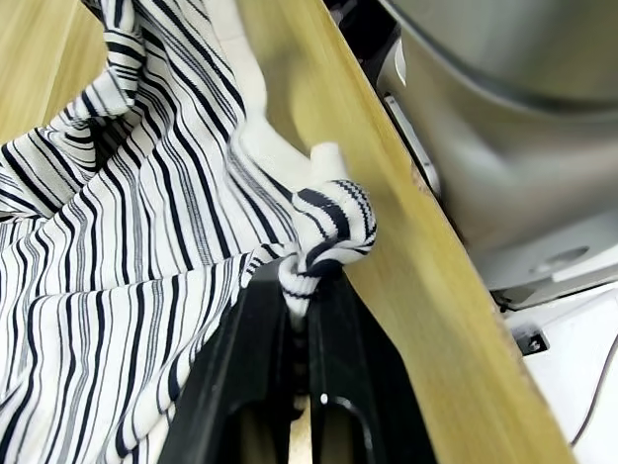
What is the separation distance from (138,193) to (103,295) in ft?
0.188

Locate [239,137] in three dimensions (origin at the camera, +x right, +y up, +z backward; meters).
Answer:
(-0.035, 0.048, -0.155)

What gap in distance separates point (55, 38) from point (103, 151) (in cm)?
28.9

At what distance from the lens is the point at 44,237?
7.34 inches

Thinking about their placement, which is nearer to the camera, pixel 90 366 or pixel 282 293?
pixel 282 293

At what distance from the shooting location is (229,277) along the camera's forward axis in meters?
0.122

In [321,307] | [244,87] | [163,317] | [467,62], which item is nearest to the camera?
[321,307]

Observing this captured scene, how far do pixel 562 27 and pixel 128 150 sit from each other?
8.00 inches

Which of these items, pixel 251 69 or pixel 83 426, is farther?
pixel 251 69

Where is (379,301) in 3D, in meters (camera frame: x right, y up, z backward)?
(0.026, -0.026, -0.110)

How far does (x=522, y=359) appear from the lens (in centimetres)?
9.7

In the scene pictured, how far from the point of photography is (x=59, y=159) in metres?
0.186

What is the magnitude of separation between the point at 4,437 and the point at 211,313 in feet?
0.371

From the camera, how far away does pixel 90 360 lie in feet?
0.413

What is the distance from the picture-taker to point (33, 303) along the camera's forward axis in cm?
16.2

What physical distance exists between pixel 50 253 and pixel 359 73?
0.205 meters

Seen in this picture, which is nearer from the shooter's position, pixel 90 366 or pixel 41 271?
pixel 90 366

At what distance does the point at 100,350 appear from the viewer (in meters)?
0.126

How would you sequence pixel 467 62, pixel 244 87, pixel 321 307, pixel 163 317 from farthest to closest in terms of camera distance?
pixel 244 87 → pixel 163 317 → pixel 467 62 → pixel 321 307

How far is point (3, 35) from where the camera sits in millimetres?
440

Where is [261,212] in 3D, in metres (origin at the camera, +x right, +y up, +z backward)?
(-0.021, 0.009, -0.134)

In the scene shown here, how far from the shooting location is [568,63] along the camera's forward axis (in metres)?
0.075
